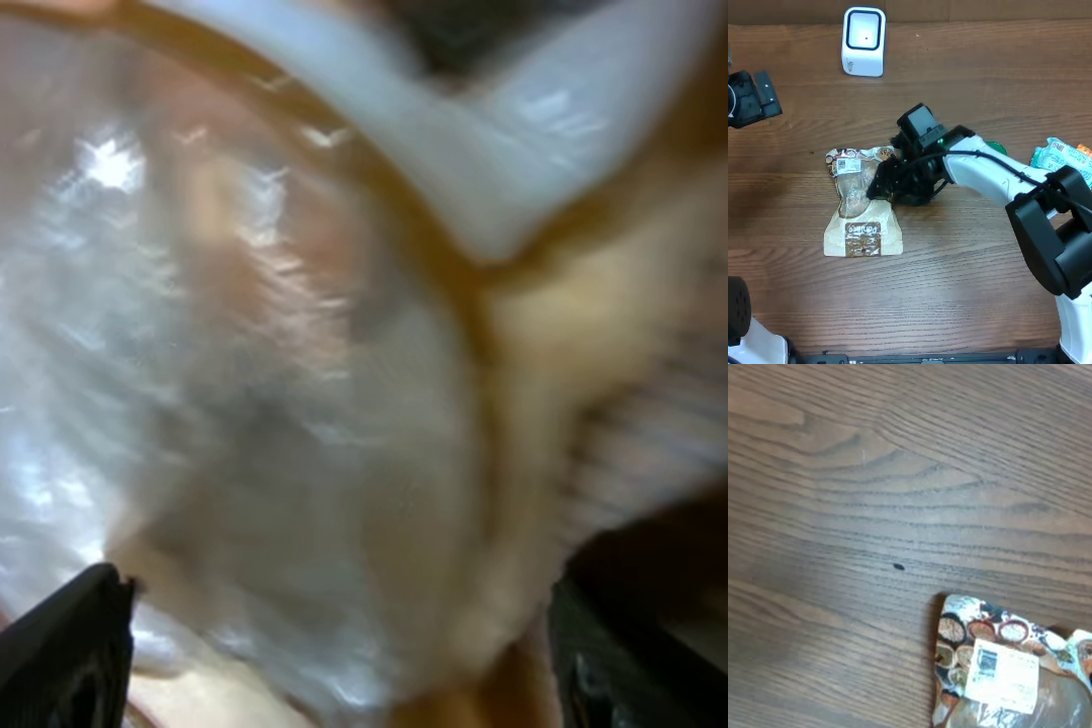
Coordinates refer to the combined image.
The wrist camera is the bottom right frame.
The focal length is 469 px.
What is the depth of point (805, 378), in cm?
31.3
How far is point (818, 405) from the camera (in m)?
0.316
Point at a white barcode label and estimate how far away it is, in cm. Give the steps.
Location: (1005, 670)
Endpoints: (968, 667), (1038, 685)
Size in the image = sqrt((1038 - 968)**2 + (685 - 667)**2) = 72 px
True size ~ 5.6 cm
Depth = focal length * true size / size in the image = 469 * 5.6 / 72 = 36.5 cm
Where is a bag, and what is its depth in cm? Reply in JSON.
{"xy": [1003, 724], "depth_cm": 34.7}
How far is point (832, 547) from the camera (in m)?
0.329
